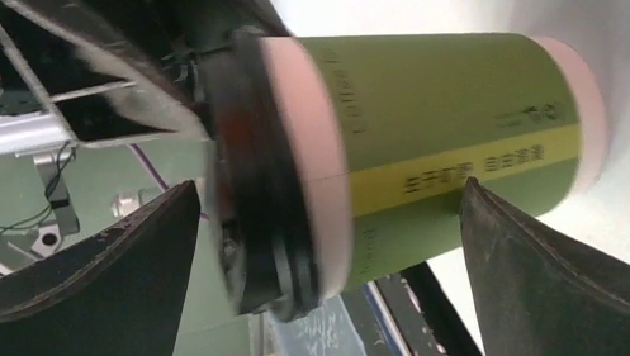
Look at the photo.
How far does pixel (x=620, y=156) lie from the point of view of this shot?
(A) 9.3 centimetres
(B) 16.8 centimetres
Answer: B
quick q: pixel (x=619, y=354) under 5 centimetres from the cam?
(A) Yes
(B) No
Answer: B
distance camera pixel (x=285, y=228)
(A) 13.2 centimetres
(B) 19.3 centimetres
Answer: A
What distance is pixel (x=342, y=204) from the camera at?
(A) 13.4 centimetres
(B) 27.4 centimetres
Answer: A
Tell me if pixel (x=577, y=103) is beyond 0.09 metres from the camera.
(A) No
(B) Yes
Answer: B
